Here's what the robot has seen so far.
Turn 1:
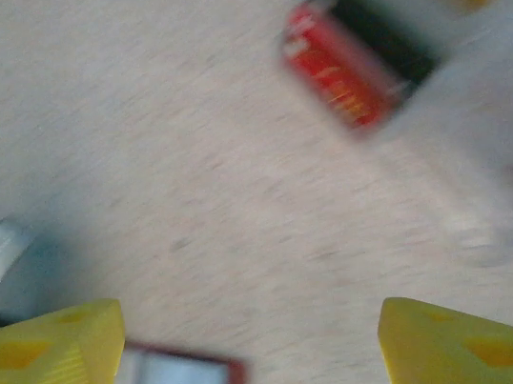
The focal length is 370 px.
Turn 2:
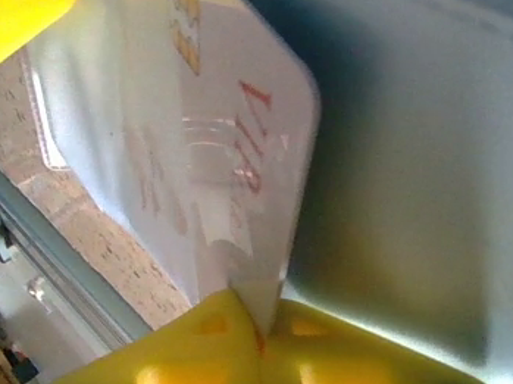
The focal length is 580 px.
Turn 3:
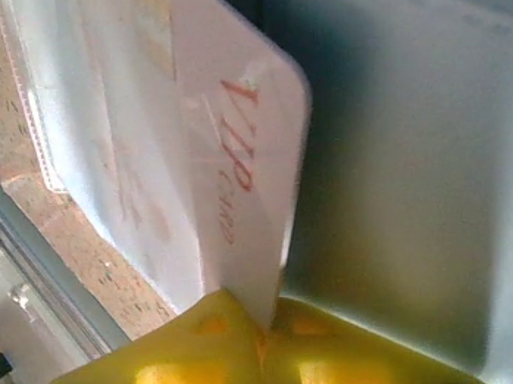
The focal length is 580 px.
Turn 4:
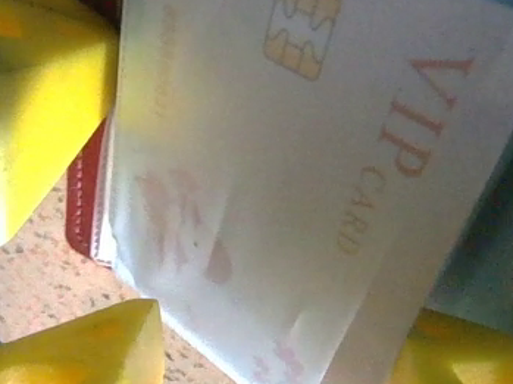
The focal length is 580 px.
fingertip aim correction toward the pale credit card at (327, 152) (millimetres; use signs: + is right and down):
(+8, -35)
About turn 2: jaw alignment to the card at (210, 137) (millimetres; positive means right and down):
(-7, -37)
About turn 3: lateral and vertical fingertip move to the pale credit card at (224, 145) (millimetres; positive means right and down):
(-5, -38)
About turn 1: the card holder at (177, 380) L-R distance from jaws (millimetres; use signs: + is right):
-48
